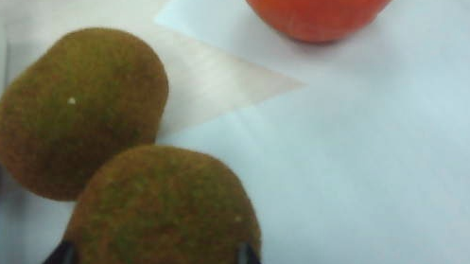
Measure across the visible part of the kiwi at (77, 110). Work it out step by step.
Actual span ≈ 6.7 cm
Endpoints: (3, 165), (156, 54)
Span in the image = √((156 - 3)² + (165 - 54)²) = 189 px
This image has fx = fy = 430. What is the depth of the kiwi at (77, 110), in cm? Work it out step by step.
Depth = focal length · actual span / span in the image = 430 · 6.7 / 189 = 15.2 cm
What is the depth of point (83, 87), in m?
0.146
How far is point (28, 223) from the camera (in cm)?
17.3
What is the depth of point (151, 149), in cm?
10.6
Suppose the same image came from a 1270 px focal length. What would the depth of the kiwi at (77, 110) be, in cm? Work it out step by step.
Depth = focal length · actual span / span in the image = 1270 · 6.7 / 189 = 45.0 cm
